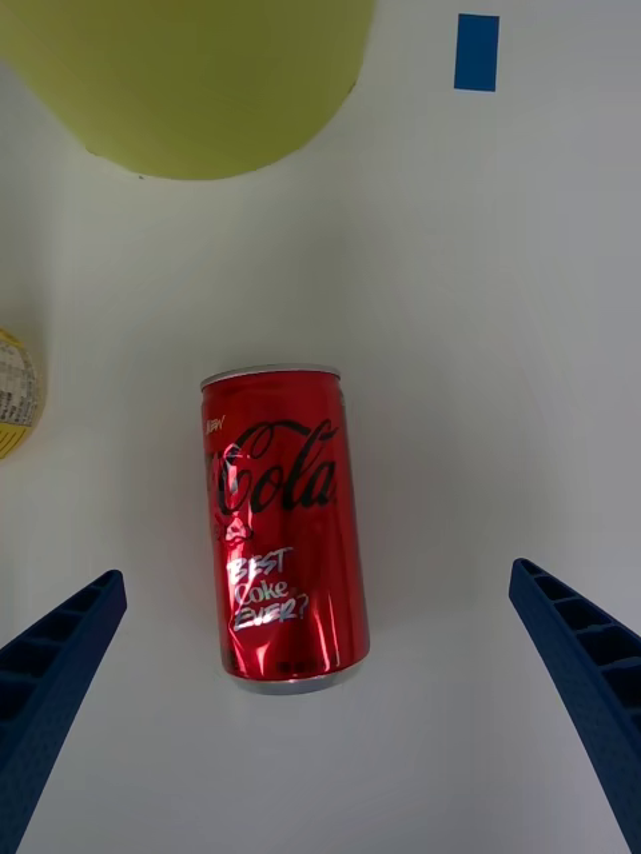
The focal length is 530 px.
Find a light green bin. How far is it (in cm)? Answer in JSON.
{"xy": [186, 80], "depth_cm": 16.9}
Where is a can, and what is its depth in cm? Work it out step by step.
Location: (283, 527)
Edge pixels: (267, 370), (299, 684)
Size in the image = sqrt((299 - 267)**2 + (684 - 370)**2) = 316 px
True size ~ 9.9 cm
Depth = focal length * true size / size in the image = 530 * 9.9 / 316 = 16.6 cm
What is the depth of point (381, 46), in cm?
23.9
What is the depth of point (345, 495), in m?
0.179
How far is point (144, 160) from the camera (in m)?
0.218
